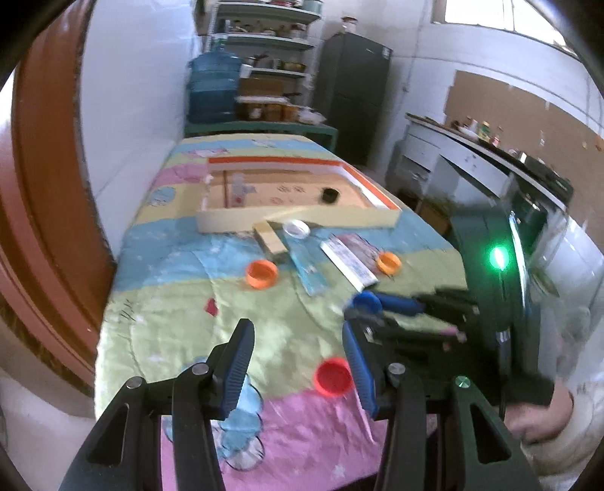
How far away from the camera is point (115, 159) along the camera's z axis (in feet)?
0.677

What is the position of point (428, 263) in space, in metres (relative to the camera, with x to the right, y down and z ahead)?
(0.186, -0.001, 0.297)

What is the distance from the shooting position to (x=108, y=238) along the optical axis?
204 mm

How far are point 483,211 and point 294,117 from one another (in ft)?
4.222

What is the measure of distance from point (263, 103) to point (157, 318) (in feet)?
3.931

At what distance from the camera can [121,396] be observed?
52mm

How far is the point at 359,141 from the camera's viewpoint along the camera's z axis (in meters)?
2.155

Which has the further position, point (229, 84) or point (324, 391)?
point (229, 84)

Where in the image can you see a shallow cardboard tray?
(264, 218)

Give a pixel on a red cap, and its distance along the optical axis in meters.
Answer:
[334, 377], 0.157 meters

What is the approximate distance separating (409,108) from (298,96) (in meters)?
1.122

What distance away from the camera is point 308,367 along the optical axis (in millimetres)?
166

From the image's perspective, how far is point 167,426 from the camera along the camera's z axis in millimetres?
109

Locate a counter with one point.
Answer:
(491, 159)

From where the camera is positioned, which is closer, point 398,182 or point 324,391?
point 324,391

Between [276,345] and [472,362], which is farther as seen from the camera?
[276,345]

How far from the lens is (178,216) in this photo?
0.290 meters

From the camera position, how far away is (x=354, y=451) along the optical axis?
0.117 m

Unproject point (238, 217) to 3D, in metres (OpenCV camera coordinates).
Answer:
(-0.072, -0.055, 0.267)

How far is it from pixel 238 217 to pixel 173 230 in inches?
3.49
